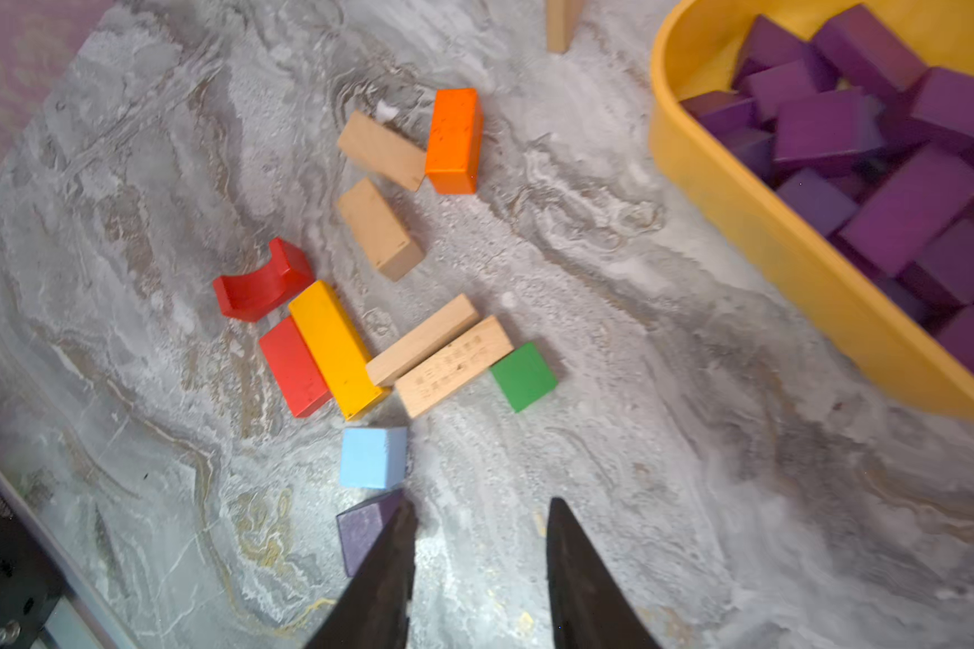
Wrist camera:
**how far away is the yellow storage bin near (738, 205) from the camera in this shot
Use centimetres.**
18.8 centimetres

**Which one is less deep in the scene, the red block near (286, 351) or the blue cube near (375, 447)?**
The blue cube

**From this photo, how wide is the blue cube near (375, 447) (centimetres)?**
3.8 centimetres

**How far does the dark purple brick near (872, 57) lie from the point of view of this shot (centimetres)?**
21.0 centimetres

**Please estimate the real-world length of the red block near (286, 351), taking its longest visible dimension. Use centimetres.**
6.3 centimetres

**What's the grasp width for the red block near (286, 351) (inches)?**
1.2 inches

